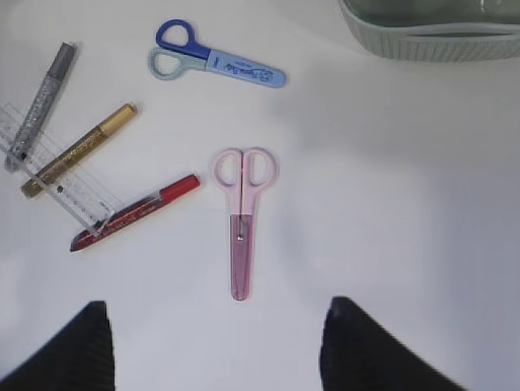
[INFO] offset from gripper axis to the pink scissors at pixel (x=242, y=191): Right: 3 cm, then down: 8 cm
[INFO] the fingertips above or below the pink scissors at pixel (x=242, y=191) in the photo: Below
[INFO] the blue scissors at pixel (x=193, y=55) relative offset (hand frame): Left: 1 cm, then up: 2 cm, then forward: 34 cm
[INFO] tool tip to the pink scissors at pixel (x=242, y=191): 29 cm
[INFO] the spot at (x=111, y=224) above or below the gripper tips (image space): Above
